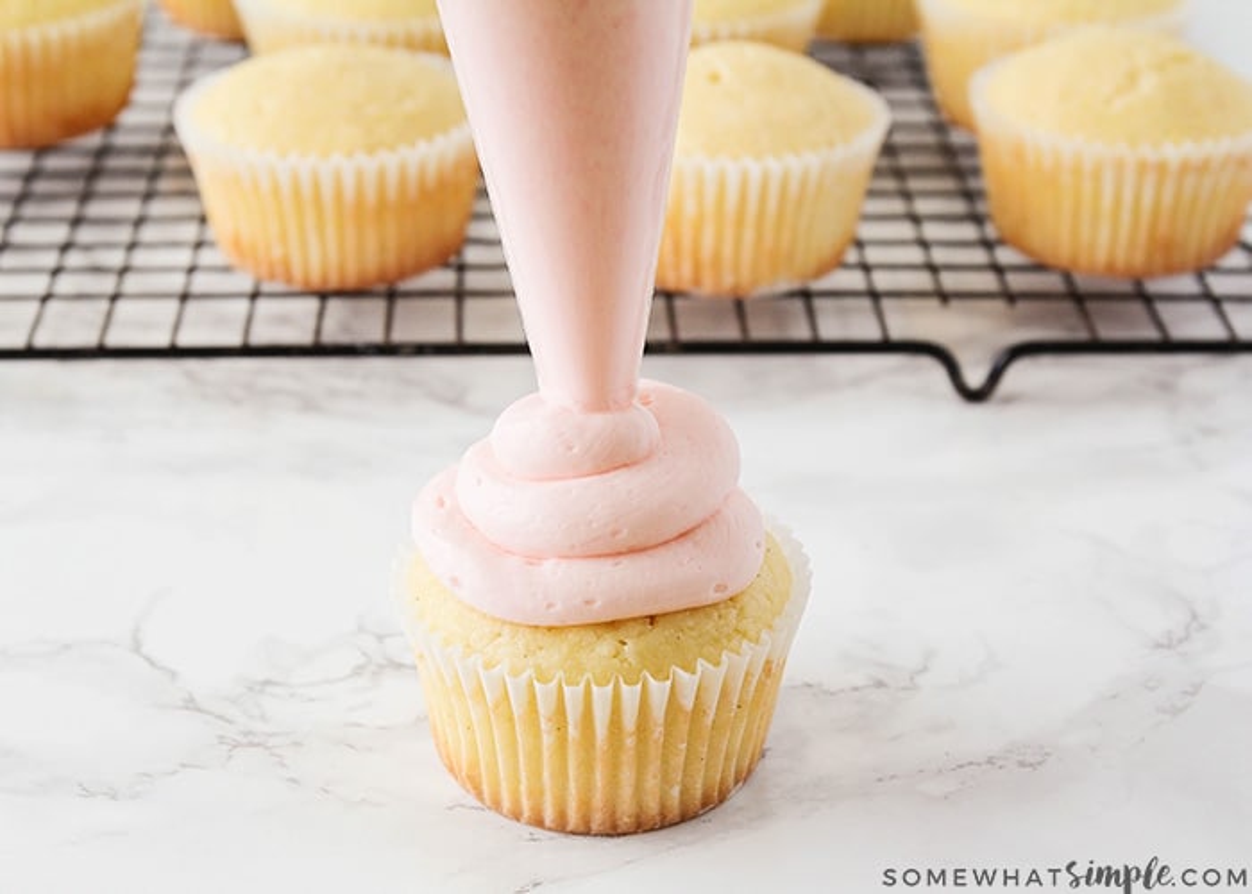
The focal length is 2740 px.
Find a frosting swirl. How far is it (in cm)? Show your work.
Location: (592, 514)
Endpoints: (414, 531), (746, 499)
Apparent size = √((746 - 414)² + (531 - 499)²) = 334 px
True size ≈ 5.5 cm
Distance from the camera = focal length × true size / apparent size = 2740 × 5.5 / 334 = 45.1 cm
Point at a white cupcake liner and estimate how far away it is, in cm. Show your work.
Location: (607, 728)
Endpoints: (439, 746), (771, 710)
Apparent size = √((771 - 439)² + (746 - 710)²) = 334 px
True size ≈ 5.7 cm
Distance from the camera = focal length × true size / apparent size = 2740 × 5.7 / 334 = 46.8 cm
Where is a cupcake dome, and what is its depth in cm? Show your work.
Location: (333, 163)
Endpoints: (183, 142), (476, 181)
Apparent size = √((476 - 183)² + (181 - 142)²) = 296 px
True size ≈ 7.0 cm
Distance from the camera = focal length × true size / apparent size = 2740 × 7.0 / 296 = 64.8 cm
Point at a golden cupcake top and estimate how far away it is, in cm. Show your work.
Location: (609, 637)
Endpoints: (426, 626), (777, 619)
Apparent size = √((777 - 426)² + (626 - 619)²) = 351 px
True size ≈ 5.8 cm
Distance from the camera = focal length × true size / apparent size = 2740 × 5.8 / 351 = 45.3 cm
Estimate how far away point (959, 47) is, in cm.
74.1
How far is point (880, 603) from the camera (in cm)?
53.7
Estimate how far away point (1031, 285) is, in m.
0.680
